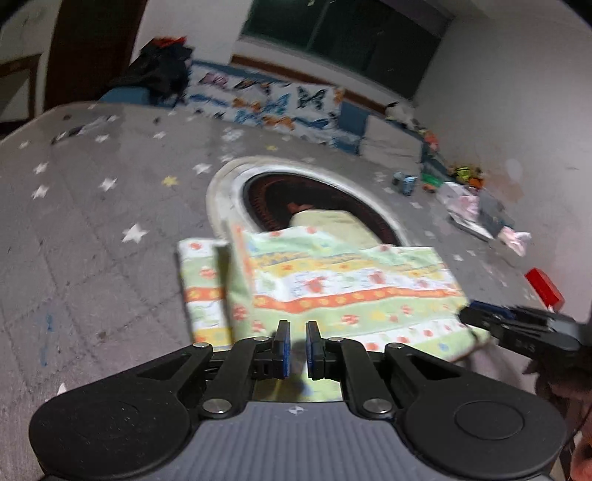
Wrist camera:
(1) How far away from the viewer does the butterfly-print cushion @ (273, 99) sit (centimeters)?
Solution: Depth: 166.9 centimeters.
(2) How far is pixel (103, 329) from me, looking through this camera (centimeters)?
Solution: Close to 14.3 centimeters.
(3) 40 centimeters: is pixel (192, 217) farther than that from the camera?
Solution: No.
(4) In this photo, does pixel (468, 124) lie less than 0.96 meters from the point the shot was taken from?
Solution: No.
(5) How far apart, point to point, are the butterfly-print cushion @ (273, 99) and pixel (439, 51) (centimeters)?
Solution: 229.7 centimeters or so.
